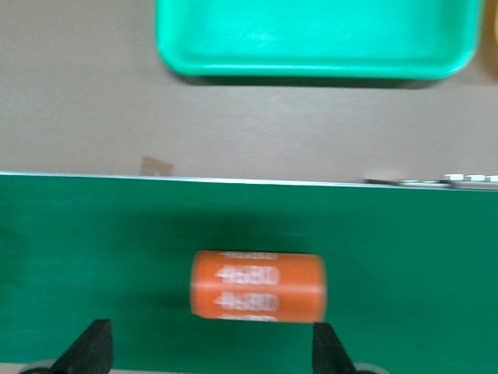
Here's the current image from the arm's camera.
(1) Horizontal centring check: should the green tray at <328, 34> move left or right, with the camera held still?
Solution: left
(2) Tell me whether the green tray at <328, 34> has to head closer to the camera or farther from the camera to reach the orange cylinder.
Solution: closer
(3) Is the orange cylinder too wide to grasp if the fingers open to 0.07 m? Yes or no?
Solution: No
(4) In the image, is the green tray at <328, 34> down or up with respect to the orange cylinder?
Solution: up
